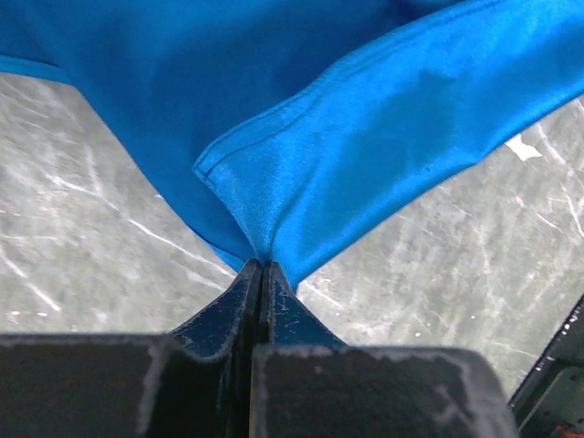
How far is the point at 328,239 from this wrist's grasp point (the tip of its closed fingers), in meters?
0.047

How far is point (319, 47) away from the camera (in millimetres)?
210

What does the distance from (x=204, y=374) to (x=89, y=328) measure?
24.8 cm

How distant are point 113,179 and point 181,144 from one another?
0.160 feet

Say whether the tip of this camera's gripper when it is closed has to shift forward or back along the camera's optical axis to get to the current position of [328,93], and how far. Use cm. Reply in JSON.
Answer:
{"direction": "forward", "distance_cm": 3.7}

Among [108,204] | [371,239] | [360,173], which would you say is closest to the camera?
[360,173]

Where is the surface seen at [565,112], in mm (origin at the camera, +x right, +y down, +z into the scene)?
(173, -67, 252)

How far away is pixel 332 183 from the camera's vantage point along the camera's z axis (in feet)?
0.613

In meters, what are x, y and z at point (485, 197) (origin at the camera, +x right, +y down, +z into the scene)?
(0.129, -0.014, 0.265)

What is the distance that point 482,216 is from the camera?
0.270m

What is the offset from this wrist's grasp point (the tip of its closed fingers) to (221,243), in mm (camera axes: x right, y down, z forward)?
(-32, -4, 84)

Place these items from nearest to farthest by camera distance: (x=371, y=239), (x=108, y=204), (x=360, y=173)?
(x=360, y=173), (x=108, y=204), (x=371, y=239)

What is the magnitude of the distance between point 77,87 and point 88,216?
0.247 feet

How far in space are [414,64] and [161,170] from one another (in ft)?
0.469

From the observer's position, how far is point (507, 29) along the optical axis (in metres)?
0.213

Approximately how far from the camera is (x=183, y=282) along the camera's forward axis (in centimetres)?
25.1

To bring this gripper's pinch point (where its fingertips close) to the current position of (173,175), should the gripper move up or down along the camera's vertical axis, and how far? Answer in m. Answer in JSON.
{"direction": "up", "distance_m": 0.042}

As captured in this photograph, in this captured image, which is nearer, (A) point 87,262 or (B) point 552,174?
(A) point 87,262

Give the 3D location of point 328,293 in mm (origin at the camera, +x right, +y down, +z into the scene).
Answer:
(25, 51, 272)

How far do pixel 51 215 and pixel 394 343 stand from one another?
24.9cm

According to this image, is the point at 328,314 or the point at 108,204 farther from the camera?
the point at 328,314

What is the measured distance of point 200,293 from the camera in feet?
0.841

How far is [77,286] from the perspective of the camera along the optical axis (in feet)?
0.788

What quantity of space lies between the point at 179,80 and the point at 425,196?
0.542 feet

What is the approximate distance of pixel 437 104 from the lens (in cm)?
21.1

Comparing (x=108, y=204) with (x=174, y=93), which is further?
(x=108, y=204)

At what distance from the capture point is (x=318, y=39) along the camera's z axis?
209 mm
